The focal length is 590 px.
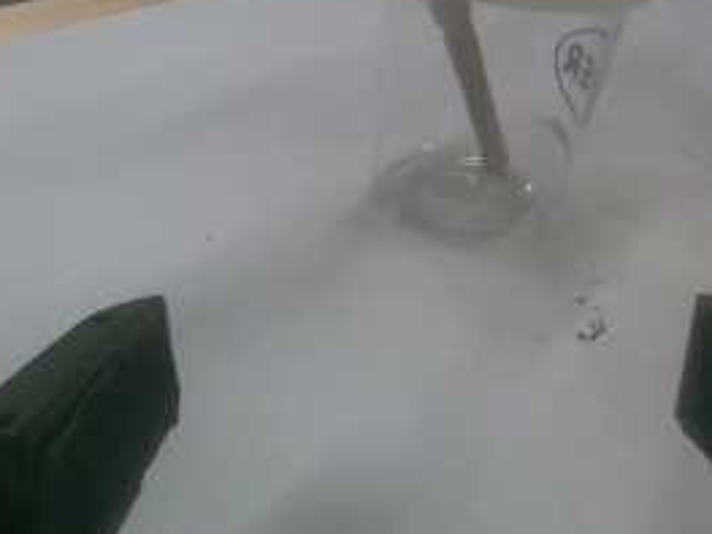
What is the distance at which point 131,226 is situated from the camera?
0.676ft

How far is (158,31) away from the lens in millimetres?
320

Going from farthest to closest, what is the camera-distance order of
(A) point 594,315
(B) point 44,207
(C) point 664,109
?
1. (C) point 664,109
2. (B) point 44,207
3. (A) point 594,315

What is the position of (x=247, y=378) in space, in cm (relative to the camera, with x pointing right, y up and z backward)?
(-3.0, -3.1, -16.4)

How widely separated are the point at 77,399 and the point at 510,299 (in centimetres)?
15.0

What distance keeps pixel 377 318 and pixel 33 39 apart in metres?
0.250

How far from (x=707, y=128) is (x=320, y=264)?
0.691 ft

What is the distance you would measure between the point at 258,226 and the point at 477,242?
0.078 m

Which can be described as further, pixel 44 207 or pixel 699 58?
pixel 699 58

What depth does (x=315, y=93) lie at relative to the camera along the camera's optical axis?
282 millimetres

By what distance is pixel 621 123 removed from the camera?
27.9 centimetres

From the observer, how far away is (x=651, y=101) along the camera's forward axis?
0.297 m

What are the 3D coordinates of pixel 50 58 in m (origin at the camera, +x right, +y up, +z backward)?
(-0.149, 0.102, -0.291)

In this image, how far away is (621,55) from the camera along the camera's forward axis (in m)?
0.337

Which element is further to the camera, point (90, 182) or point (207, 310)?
point (90, 182)

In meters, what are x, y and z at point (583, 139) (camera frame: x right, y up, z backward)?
(0.103, 0.058, -0.266)

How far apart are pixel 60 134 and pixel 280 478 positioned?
0.179m

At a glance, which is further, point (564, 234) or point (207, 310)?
point (564, 234)

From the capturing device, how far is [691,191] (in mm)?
242

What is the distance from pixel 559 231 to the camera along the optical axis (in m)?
0.218

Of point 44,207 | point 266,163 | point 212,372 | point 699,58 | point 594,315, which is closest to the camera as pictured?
point 212,372

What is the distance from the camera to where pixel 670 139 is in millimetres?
272

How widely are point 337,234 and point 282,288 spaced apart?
0.032 metres
